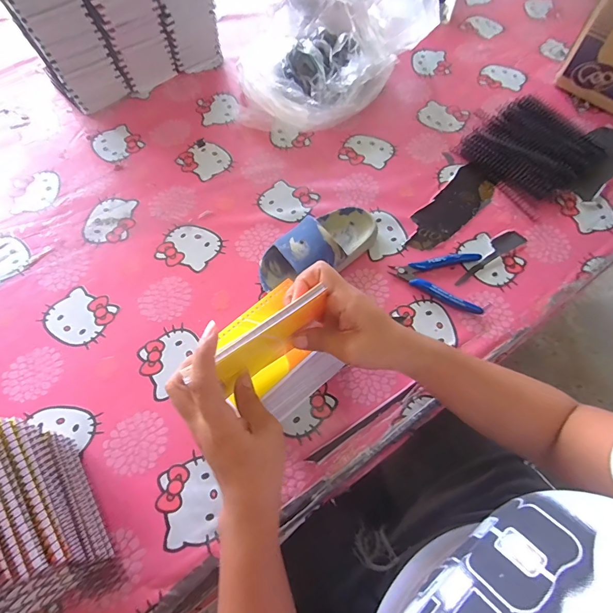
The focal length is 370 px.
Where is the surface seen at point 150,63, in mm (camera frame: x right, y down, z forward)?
(-270, -421, 645)

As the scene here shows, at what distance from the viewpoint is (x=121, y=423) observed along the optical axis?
1.351ft

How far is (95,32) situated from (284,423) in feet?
2.13

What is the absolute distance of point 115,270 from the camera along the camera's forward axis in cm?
50.3

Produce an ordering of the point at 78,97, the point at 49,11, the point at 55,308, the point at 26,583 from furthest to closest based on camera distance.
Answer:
the point at 78,97
the point at 49,11
the point at 55,308
the point at 26,583

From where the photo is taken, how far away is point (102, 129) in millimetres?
631

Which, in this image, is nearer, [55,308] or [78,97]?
[55,308]

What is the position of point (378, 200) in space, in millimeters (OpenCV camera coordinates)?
(108, -158, 555)

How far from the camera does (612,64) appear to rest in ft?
1.94

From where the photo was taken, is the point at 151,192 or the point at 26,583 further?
the point at 151,192

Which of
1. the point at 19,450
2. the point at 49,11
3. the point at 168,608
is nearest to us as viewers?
the point at 19,450

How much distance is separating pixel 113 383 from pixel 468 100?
0.71 metres

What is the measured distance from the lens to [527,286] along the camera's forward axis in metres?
0.48

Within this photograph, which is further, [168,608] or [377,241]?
[377,241]

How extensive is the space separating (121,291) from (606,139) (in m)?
0.78

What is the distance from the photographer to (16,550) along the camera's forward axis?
247 millimetres

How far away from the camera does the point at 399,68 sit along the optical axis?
0.68 m

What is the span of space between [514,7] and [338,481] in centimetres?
100.3

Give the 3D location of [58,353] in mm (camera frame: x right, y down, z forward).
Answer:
(-301, 57, 452)

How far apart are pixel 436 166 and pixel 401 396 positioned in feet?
1.24

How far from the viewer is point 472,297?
0.48 meters

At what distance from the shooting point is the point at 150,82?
2.191 feet

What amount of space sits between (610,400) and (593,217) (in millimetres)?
1017
